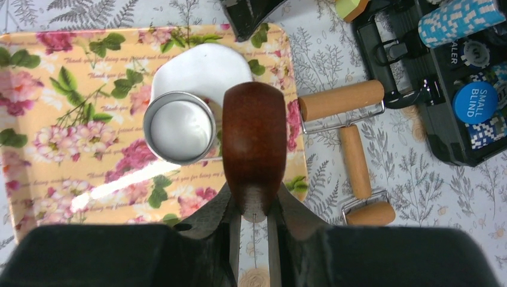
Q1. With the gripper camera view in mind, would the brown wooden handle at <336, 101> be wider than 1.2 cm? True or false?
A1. true

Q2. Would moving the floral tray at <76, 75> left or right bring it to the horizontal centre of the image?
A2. right

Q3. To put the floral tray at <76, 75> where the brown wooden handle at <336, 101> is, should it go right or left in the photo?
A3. right

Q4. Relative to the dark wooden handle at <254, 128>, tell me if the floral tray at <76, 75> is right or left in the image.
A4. left

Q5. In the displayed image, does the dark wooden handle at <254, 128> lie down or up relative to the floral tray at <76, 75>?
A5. down

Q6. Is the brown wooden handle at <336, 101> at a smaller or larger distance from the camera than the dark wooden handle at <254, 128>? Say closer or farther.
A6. farther

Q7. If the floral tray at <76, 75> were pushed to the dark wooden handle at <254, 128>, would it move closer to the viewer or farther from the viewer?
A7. closer

